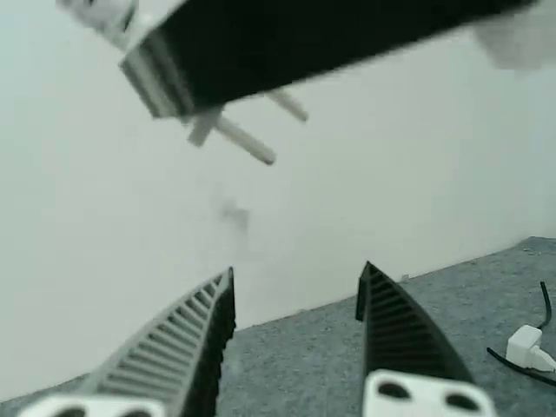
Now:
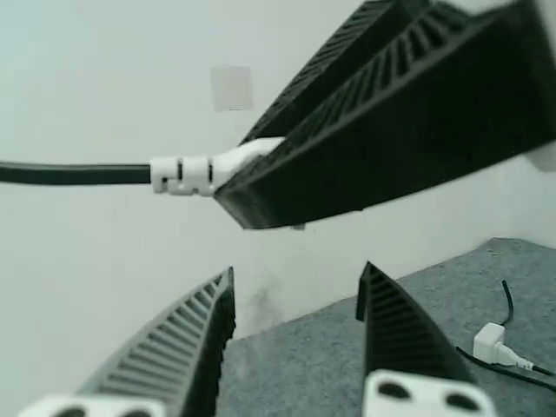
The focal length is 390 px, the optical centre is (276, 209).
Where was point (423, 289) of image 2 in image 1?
[453, 286]
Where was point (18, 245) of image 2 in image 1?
[42, 215]
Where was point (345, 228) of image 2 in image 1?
[373, 217]
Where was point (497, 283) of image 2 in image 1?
[534, 284]
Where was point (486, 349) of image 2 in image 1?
[520, 353]
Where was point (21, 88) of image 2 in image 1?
[50, 55]
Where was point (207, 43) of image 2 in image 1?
hidden
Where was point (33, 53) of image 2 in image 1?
[63, 19]
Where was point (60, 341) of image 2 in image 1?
[80, 314]
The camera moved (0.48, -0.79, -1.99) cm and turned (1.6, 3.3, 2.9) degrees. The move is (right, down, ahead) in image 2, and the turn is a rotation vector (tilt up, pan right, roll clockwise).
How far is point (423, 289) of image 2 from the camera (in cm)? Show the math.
In image 1: (453, 286)
Lens distortion: small
With the camera's turn undone = (453, 286) rotated by (-1.6, -3.3, -2.9) degrees = (431, 287)
Shift in x = 431 - 423 = 8 px, too small to triangulate
Depth ≈ 64.2 cm
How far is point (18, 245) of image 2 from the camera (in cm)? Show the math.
In image 1: (42, 215)
Lens distortion: small
With the camera's turn undone = (42, 215) rotated by (-1.6, -3.3, -2.9) degrees = (11, 239)
Shift in x = 11 - 18 = -7 px, too small to triangulate
Depth ≈ 46.1 cm
